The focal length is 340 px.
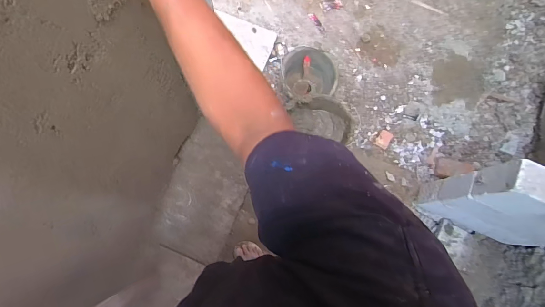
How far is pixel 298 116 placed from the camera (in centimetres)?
145.9

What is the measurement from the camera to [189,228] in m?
1.359

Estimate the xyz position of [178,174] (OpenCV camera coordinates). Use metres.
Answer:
(-0.367, 0.081, 1.350)

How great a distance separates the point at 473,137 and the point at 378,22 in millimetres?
688

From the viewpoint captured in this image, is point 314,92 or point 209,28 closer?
point 209,28

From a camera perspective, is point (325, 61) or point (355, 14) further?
point (355, 14)

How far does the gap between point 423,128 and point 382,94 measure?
225 millimetres

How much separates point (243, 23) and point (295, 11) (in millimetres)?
264

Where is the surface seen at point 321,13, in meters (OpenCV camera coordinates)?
(0.228, -0.652, 1.604)

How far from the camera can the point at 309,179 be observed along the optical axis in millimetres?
300

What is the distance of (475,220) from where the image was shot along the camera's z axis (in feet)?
4.217

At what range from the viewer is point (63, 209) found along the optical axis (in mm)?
709

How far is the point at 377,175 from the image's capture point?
4.840 ft

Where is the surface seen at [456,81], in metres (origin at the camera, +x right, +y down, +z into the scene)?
(0.793, -0.311, 1.482)

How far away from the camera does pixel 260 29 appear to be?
61.28 inches

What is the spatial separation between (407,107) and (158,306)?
127.2cm

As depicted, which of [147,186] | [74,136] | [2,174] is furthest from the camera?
[147,186]

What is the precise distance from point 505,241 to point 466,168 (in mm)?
305

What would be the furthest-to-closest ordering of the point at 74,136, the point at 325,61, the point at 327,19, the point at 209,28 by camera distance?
the point at 327,19 → the point at 325,61 → the point at 74,136 → the point at 209,28

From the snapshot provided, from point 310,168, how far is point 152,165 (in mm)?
907

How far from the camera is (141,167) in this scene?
1.031 meters

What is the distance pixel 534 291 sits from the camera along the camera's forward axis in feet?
3.780

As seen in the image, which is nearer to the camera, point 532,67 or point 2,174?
point 2,174
